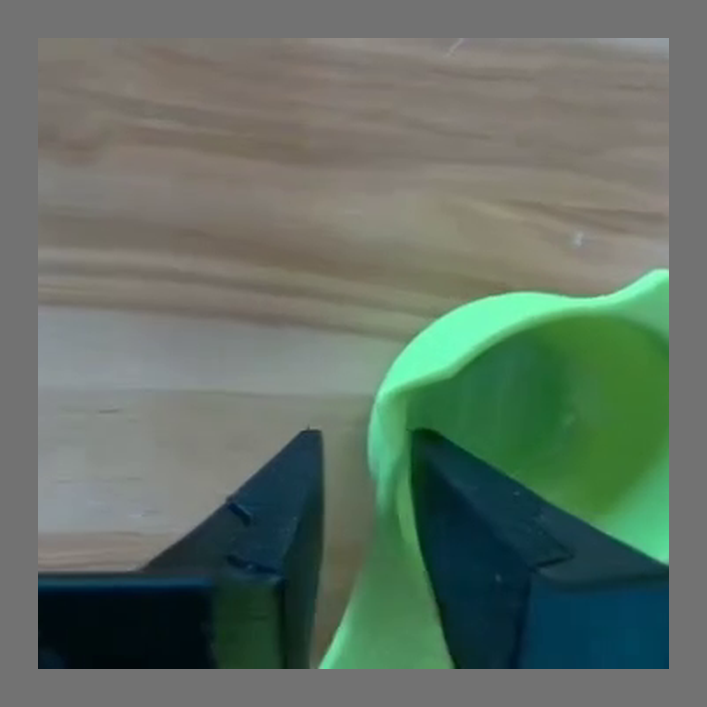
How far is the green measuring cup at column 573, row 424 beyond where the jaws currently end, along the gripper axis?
18 mm
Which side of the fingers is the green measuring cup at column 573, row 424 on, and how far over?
Right by 47 mm
